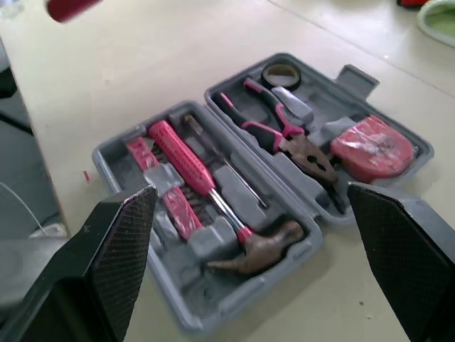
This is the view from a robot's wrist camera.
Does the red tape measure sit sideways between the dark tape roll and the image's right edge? Yes
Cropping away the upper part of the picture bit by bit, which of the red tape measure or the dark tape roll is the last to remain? The red tape measure
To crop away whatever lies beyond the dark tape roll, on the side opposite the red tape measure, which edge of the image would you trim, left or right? Left
